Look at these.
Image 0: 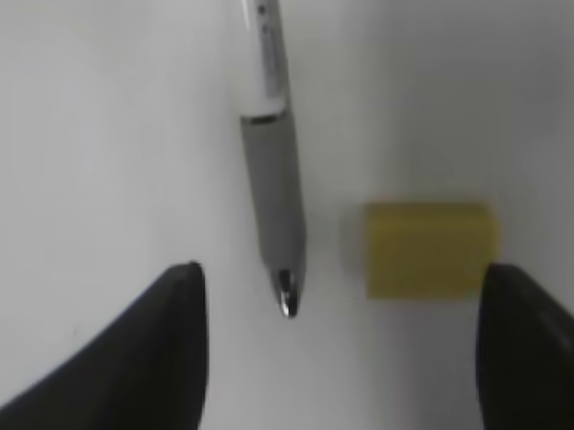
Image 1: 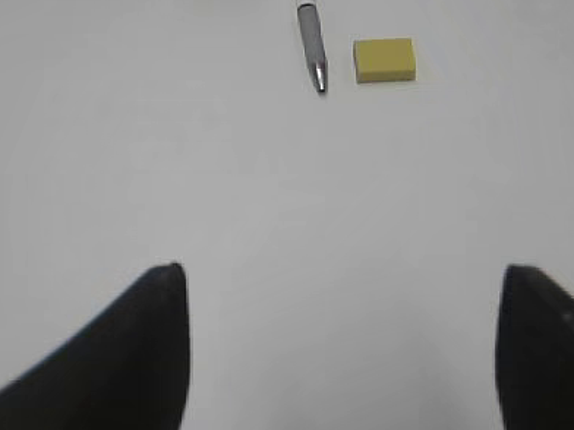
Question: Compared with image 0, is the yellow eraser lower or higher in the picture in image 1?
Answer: Higher

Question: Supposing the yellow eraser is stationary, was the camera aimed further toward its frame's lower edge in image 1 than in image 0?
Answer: Yes

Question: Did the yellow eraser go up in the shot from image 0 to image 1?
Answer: Yes

